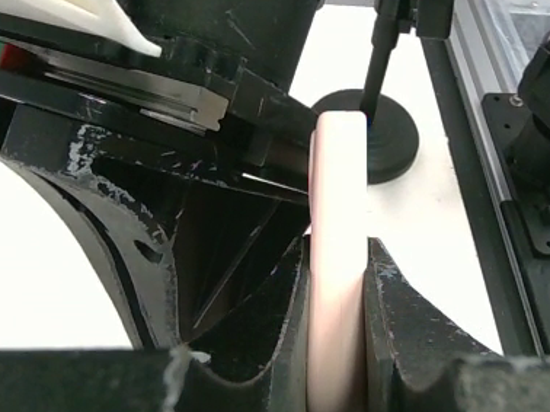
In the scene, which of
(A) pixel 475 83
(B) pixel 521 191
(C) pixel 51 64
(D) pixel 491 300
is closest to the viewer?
(C) pixel 51 64

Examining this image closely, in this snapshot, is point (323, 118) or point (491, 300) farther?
point (491, 300)

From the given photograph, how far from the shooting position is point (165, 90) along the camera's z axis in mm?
114

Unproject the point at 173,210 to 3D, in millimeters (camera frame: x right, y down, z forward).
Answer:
(-25, 1, 147)

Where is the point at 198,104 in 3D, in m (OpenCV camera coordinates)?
(-0.015, -0.020, 0.115)

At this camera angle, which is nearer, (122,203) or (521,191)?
(122,203)

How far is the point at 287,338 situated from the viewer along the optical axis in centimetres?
8.5

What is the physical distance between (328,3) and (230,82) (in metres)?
0.66

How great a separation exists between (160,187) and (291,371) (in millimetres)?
73

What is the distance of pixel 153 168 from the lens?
0.409 ft

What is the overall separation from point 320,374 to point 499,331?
1.255 feet

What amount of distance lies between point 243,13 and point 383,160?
1.309 feet

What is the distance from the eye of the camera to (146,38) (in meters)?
0.12

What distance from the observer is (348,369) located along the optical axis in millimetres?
109

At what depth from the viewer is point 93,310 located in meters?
0.44

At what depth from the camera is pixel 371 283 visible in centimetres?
11.0

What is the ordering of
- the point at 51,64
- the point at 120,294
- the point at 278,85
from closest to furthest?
1. the point at 51,64
2. the point at 278,85
3. the point at 120,294

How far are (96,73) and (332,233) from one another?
0.189 ft

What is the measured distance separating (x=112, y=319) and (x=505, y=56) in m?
0.51

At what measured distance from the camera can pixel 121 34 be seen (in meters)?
0.11

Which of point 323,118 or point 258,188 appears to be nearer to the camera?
point 323,118

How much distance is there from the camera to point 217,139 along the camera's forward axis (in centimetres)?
13.5

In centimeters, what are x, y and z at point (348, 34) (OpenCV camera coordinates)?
(8.5, -19.8, 64.7)
